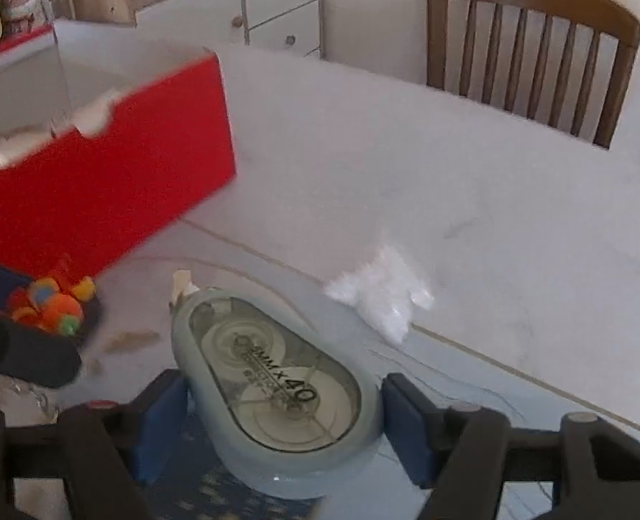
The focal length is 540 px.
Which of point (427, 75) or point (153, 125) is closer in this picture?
point (153, 125)

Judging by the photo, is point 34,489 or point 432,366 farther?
point 432,366

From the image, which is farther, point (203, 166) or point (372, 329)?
point (203, 166)

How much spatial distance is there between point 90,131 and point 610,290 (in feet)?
1.16

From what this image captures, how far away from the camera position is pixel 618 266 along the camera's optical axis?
34.6cm

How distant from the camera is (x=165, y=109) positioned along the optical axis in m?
0.33

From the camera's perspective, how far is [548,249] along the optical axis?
35.9 centimetres

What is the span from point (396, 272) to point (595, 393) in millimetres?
144

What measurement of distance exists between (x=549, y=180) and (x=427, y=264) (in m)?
0.15

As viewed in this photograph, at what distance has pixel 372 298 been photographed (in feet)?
1.04

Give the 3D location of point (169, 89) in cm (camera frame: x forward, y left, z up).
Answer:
(32.7, 9.7, 11.1)

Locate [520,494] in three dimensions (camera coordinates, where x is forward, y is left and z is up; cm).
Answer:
(23.0, -9.8, -11.3)

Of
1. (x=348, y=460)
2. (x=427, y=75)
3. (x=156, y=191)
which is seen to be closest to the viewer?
(x=348, y=460)

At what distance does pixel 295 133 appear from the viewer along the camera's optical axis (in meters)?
0.47

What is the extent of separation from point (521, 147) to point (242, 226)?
254mm

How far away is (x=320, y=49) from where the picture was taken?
127.7 cm

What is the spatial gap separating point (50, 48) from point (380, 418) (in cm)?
53.1

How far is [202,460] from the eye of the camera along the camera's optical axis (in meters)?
0.25

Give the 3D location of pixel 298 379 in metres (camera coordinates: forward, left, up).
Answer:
(0.132, 0.005, -0.030)

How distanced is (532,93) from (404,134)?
70.7cm

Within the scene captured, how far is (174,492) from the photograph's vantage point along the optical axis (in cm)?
23.4

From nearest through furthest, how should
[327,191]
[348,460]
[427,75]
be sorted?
1. [348,460]
2. [327,191]
3. [427,75]

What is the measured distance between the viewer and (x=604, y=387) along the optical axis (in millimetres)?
276
